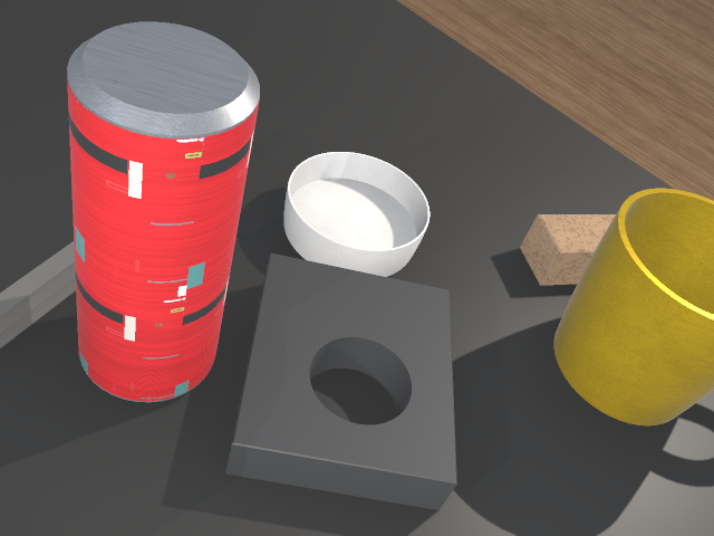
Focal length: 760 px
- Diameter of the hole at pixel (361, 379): 0.041 meters
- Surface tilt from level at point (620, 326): 86°
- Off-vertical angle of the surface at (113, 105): 46°
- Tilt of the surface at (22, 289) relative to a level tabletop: 1°
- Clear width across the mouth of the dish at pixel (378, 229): 0.069 meters
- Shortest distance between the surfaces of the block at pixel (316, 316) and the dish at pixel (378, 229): 0.013 meters
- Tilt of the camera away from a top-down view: 46°
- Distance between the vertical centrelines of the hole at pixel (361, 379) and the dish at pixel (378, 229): 0.107 meters
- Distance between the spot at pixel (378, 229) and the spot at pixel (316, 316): 0.085 meters
